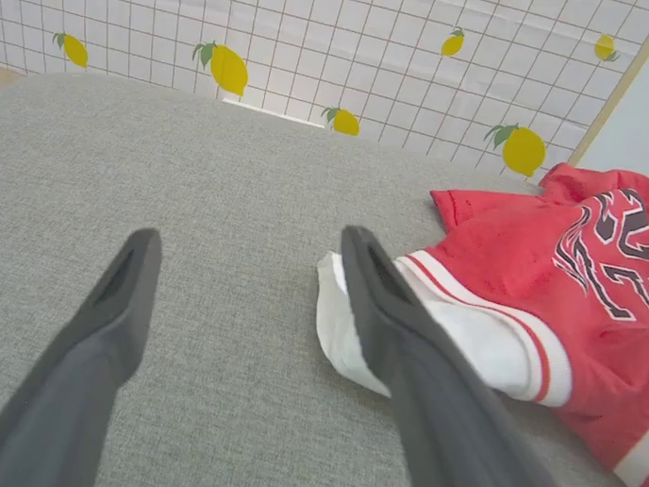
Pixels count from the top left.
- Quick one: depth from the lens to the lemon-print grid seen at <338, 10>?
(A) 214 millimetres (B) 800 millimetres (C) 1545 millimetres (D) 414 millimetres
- B
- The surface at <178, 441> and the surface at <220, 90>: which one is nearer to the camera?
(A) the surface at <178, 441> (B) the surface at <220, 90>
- A
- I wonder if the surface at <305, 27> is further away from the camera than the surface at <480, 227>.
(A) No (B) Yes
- B
